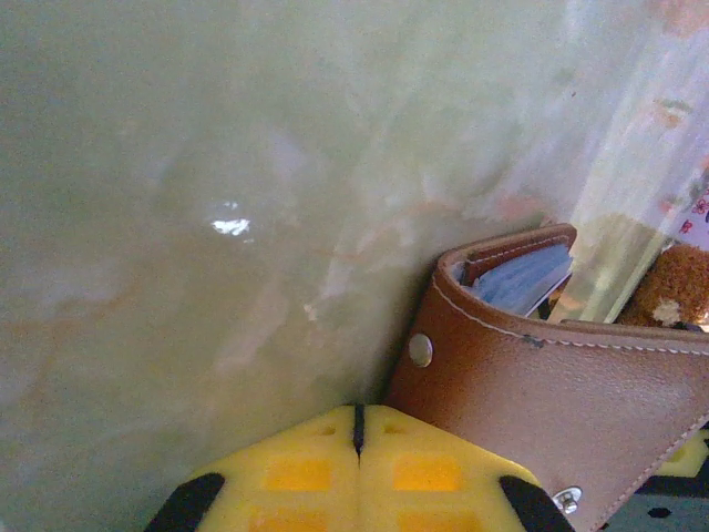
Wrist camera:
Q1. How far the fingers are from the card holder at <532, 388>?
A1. 36 mm

